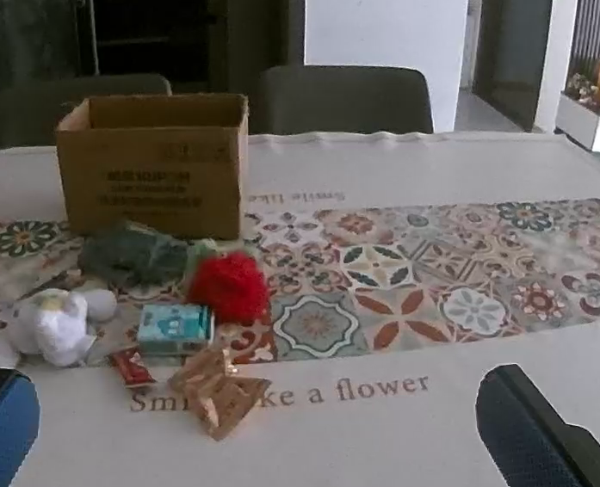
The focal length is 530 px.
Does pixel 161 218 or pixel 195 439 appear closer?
pixel 195 439

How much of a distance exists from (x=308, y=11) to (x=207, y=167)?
4.124 ft

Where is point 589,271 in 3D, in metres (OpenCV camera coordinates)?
(0.400, 0.042, 0.655)

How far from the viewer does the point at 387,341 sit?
1.772 ft

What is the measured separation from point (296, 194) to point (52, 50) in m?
1.40

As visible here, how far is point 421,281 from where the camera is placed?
0.63 meters

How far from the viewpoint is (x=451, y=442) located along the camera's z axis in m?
0.43

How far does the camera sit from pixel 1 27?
1.60 metres

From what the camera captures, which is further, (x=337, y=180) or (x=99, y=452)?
(x=337, y=180)

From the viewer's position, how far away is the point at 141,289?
1.936 feet

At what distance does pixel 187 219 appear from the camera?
66.7cm

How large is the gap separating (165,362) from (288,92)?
70.0cm

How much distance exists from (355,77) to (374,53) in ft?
2.63

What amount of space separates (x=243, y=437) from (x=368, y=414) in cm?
11.3

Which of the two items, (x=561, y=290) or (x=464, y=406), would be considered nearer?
(x=464, y=406)

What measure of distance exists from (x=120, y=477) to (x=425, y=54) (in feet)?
5.86

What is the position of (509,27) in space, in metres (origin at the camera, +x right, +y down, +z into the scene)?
(1.540, -1.527, 3.403)

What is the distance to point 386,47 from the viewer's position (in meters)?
1.78

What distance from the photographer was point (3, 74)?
1.70 meters

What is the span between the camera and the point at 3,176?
2.722ft

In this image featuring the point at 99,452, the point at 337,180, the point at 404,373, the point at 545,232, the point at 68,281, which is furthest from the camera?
the point at 337,180

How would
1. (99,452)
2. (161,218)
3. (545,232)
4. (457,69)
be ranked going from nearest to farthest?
(99,452)
(161,218)
(545,232)
(457,69)

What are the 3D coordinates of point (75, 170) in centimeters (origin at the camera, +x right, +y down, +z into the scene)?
(-28.2, -9.0, 62.2)
